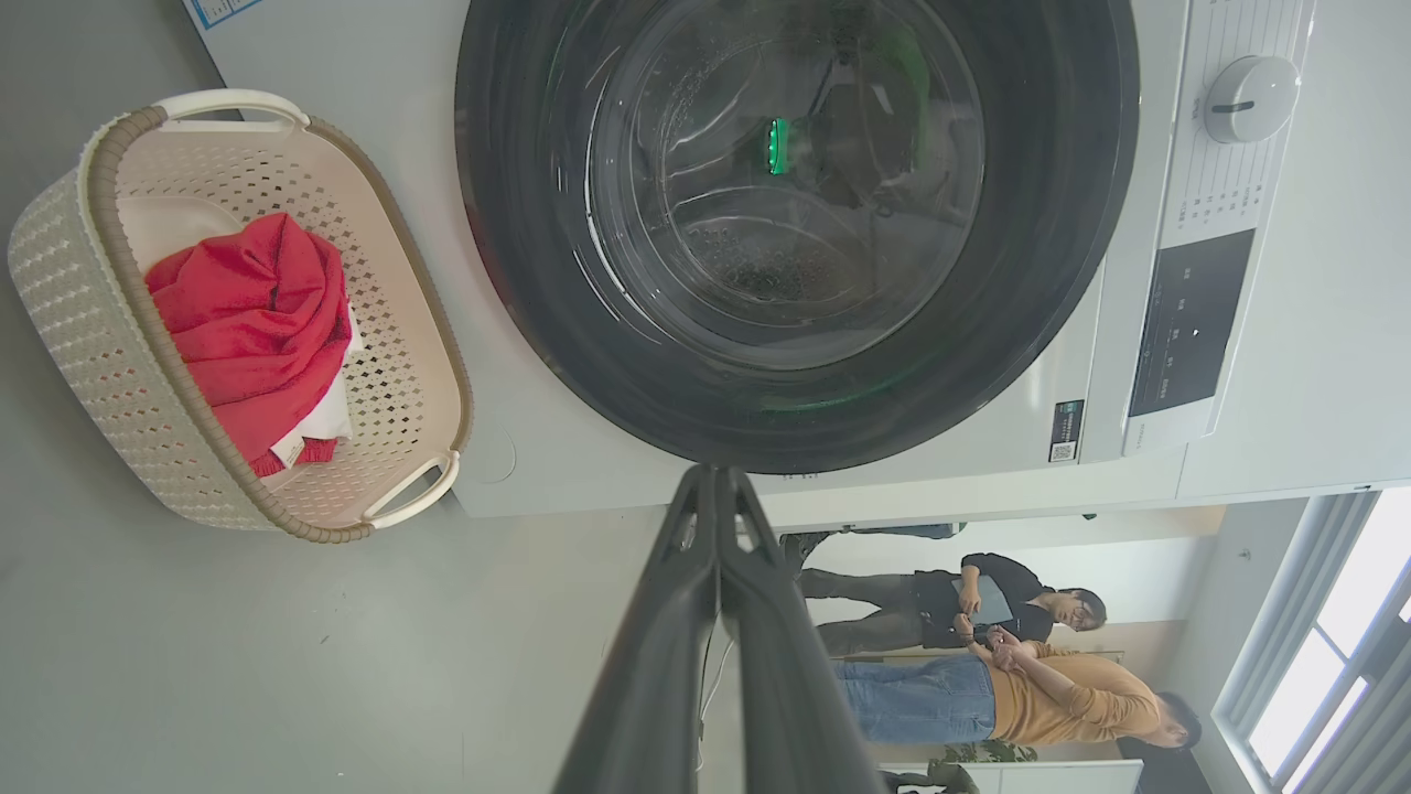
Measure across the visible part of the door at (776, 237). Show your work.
True size ≈ 44.5 cm
Edge pixels: (474, 237), (1110, 237)
Size in pixels = 1110 - 474 = 636 px
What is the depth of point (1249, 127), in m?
0.340
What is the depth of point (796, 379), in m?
0.465
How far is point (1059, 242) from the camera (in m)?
0.361
